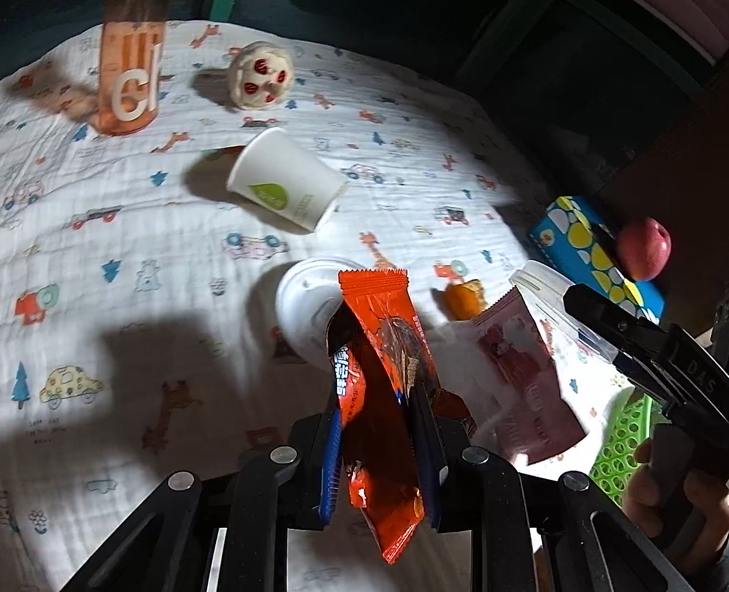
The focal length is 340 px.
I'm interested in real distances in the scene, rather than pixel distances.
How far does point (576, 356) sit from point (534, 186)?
14.61 inches

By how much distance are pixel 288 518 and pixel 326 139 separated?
0.401 metres

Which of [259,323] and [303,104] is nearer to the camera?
[259,323]

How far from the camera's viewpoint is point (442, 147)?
0.495 metres

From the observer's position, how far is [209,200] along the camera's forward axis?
266 mm

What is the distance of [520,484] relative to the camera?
0.196ft

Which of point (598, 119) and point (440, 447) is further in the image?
point (598, 119)

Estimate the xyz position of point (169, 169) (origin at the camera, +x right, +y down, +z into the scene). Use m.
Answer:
(-0.184, -0.120, 0.266)

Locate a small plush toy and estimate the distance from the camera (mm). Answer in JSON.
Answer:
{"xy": [260, 73], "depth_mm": 312}

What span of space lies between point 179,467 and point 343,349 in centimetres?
13.7

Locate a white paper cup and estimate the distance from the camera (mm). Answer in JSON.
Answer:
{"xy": [288, 186], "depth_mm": 250}

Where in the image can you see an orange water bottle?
(131,49)

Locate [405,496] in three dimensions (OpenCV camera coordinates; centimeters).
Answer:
(1.4, 6.8, 10.0)

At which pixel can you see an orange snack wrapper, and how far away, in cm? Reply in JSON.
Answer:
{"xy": [384, 374], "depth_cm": 11.1}

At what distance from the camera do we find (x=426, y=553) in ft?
0.580

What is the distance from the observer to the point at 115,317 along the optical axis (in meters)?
0.185

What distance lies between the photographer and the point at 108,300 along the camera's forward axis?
188 millimetres

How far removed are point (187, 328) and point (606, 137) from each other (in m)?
0.767

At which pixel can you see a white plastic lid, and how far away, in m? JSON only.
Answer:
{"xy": [302, 318], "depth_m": 0.246}

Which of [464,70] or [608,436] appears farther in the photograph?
[464,70]

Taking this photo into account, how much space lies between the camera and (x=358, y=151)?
0.393 meters

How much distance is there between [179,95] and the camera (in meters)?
0.329
